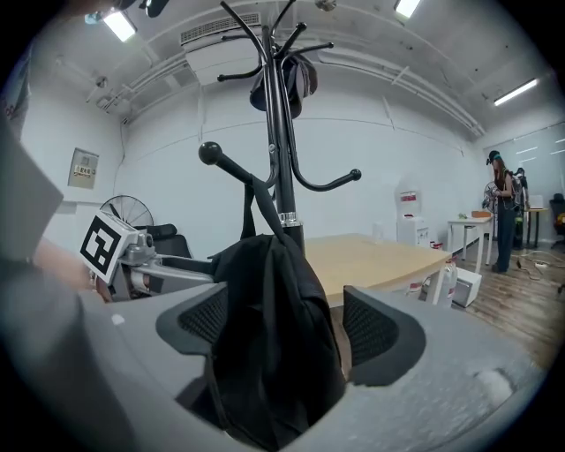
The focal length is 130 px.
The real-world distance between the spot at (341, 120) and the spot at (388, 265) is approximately 1.6 m.
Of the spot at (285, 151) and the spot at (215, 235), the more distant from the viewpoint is the spot at (215, 235).
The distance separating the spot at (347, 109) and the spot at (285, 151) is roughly 1.9 m.
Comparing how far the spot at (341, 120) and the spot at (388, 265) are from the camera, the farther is the spot at (341, 120).
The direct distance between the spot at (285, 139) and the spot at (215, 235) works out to 1.3 m.
